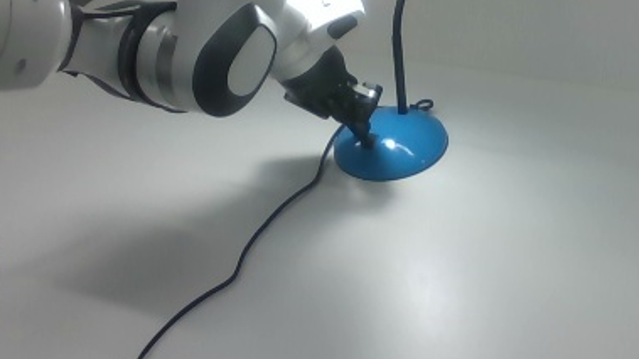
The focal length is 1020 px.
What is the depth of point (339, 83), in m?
1.12
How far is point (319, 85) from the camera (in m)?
1.10
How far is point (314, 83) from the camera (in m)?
1.10
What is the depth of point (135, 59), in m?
0.97
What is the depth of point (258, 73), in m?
0.98
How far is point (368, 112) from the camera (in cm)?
115.5
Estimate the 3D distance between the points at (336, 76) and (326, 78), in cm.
1.5
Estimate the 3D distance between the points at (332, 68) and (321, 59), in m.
0.02
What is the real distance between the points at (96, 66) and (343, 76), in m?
0.27
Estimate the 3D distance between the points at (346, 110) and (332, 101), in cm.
3.2
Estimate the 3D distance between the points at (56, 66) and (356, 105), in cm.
45.6
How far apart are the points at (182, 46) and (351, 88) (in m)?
0.24
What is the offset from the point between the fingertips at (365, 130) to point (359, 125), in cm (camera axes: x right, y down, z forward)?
-0.5, -0.7, -2.8
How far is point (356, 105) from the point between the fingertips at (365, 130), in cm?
5.3
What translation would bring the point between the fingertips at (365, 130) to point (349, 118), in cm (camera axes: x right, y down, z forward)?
-1.6, -1.5, -5.0
